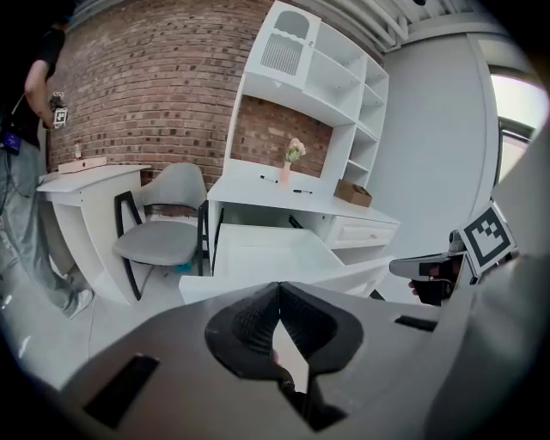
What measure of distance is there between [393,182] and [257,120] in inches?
45.45

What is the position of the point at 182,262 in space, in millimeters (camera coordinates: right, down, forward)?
(-390, 185, 456)

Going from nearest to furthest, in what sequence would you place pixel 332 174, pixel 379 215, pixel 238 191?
1. pixel 238 191
2. pixel 379 215
3. pixel 332 174

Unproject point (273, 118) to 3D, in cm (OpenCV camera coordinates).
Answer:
(-1.9, -70.2, 77.6)

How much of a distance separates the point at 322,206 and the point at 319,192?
15.27 inches

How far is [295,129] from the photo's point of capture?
0.85 m

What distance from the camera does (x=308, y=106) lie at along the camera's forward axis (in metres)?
0.64

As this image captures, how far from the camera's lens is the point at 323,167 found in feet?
3.13

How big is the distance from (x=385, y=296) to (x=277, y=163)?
148.0 cm

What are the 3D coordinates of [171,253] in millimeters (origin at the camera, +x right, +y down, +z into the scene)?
(-446, 152, 454)

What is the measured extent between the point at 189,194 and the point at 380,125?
1448mm

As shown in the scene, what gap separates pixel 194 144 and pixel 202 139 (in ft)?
0.20

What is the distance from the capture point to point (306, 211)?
588 mm

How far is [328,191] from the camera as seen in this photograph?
0.89m

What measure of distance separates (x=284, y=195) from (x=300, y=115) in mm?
794

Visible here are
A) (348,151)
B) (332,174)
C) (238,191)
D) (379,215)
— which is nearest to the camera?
(238,191)

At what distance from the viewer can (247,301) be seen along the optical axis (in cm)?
7.2

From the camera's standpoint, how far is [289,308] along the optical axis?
8.9 cm

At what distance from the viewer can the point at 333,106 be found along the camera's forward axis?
0.57m

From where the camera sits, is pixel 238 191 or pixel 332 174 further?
pixel 332 174

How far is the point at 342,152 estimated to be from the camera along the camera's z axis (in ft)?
2.52

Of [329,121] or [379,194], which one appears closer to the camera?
[329,121]

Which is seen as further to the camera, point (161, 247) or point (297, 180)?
point (297, 180)
